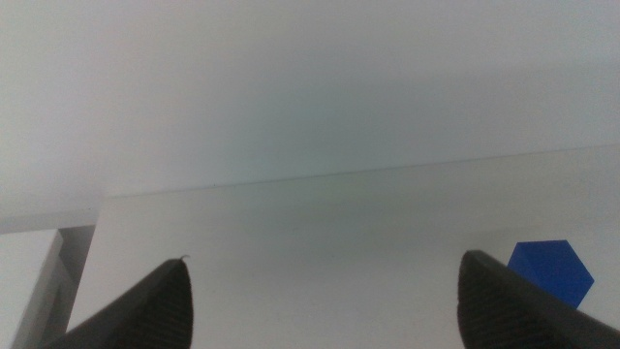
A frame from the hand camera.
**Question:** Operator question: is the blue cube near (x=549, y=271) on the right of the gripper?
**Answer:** Yes.

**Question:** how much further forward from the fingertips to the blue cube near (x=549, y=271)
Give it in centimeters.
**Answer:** Approximately 25.4 cm.

